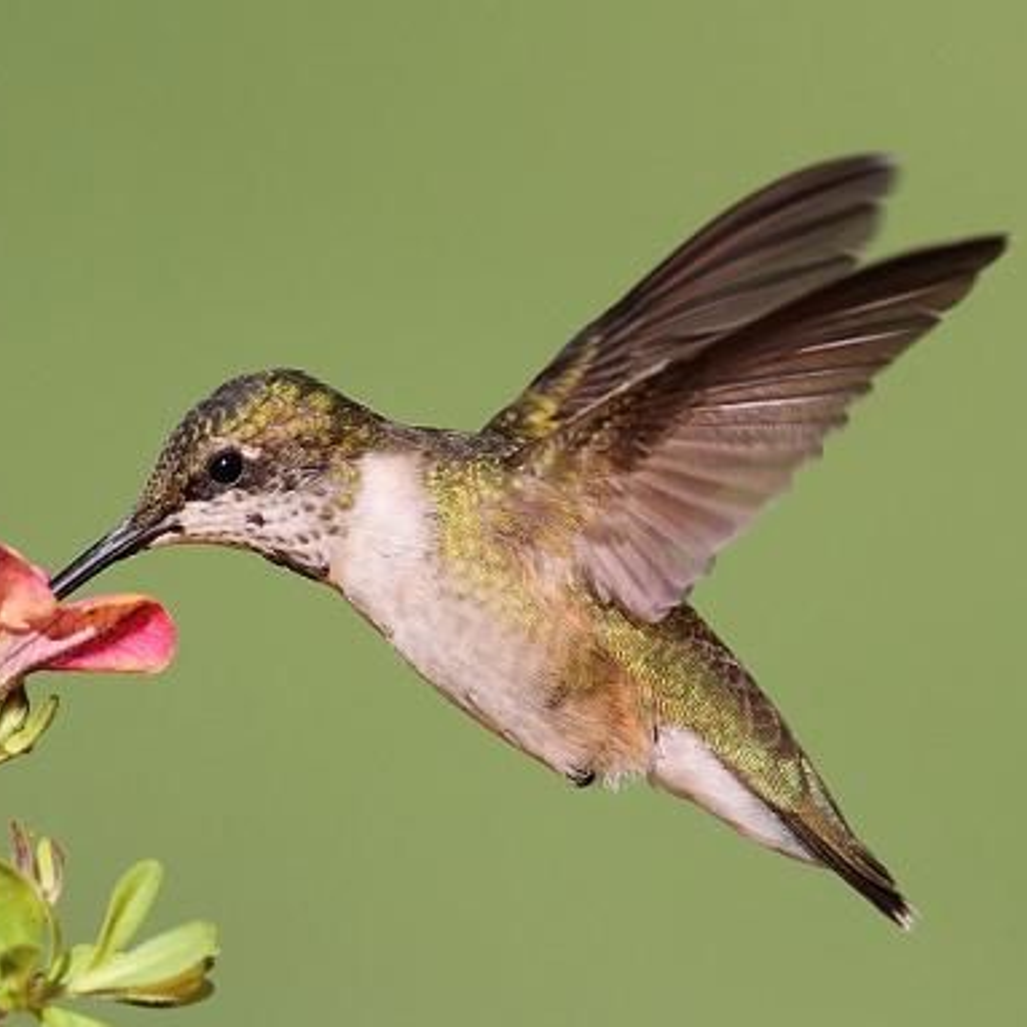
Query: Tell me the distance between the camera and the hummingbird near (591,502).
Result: The distance between the lens and the hummingbird near (591,502) is 38.7 cm.
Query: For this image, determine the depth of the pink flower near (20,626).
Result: The distance from the camera to the pink flower near (20,626) is 29.1 cm.
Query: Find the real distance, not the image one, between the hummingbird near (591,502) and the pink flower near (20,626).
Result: Going straight from the hummingbird near (591,502) to the pink flower near (20,626) covers 10.6 cm.
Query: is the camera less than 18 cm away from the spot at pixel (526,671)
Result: no
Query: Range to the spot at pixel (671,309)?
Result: Measured from the camera, the spot at pixel (671,309) is 40.7 cm away.
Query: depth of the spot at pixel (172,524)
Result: Along the camera's viewing axis, the spot at pixel (172,524) is 36.2 cm out.
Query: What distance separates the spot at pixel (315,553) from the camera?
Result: In this image, the depth of the spot at pixel (315,553) is roughly 37.9 cm.
